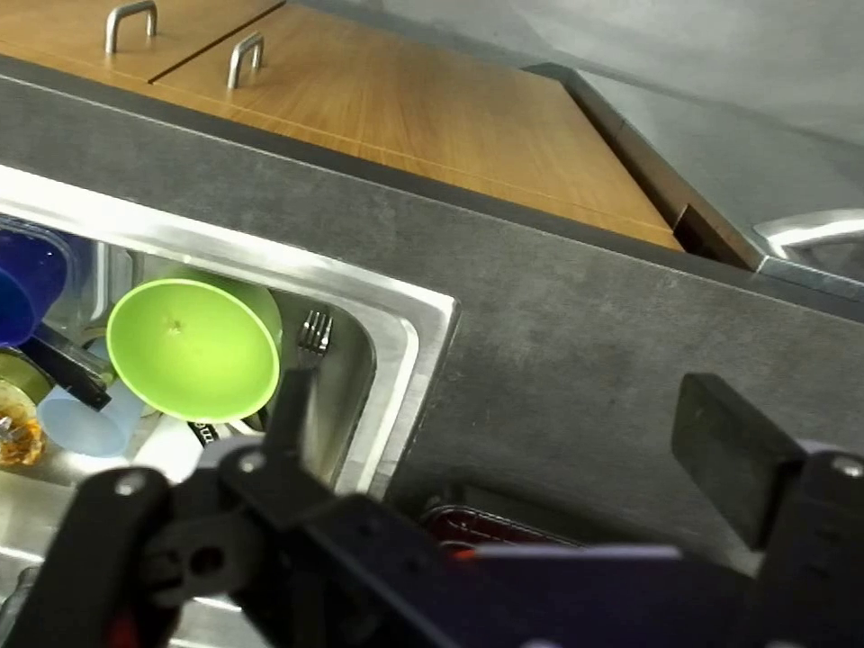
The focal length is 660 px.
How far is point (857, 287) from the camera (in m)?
0.457
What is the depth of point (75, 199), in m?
0.425
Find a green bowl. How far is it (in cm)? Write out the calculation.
Pixel: (193, 325)
Edge pixels: (107, 342), (278, 350)
Size in the image = sqrt((278 - 107)^2 + (350 - 342)^2) = 171 px
Physical size ≈ 14.6 cm
Distance = focal length * physical size / size in the image = 660 * 14.6 / 171 = 56.4 cm
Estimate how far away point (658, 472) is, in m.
0.502
